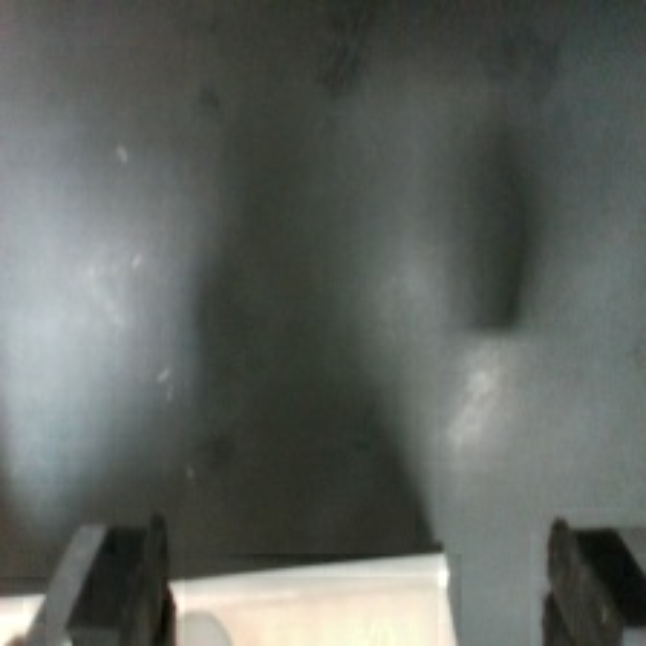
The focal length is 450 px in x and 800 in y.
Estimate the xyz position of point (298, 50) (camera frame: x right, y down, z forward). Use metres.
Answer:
(-0.005, -0.026, 0.078)

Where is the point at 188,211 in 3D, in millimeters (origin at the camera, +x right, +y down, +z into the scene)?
(-26, -11, 85)

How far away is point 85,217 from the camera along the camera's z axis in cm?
8.5

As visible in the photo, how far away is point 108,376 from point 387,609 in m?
0.074

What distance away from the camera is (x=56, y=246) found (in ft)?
0.282

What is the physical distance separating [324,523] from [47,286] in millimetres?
66

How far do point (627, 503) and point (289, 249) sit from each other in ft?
0.307

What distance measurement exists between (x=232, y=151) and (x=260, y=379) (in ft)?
0.094

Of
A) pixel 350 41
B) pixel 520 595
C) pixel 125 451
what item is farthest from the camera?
pixel 520 595

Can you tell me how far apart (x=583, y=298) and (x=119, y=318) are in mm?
96

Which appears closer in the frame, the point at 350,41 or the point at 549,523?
the point at 350,41

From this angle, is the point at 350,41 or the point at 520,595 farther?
the point at 520,595

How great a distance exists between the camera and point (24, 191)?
0.082 metres

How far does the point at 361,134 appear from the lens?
0.083 m

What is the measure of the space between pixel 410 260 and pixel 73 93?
0.208ft

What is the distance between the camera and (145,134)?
8.1cm

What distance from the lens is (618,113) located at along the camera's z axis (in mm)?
85

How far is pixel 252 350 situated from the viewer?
95 millimetres

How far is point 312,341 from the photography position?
95 millimetres

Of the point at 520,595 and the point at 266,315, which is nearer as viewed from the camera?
the point at 266,315

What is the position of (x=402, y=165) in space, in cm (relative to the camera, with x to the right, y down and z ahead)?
(1.4, -1.6, 8.5)

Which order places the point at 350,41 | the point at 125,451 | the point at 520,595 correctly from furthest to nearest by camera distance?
the point at 520,595 > the point at 125,451 > the point at 350,41

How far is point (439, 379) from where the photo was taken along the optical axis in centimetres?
10.0
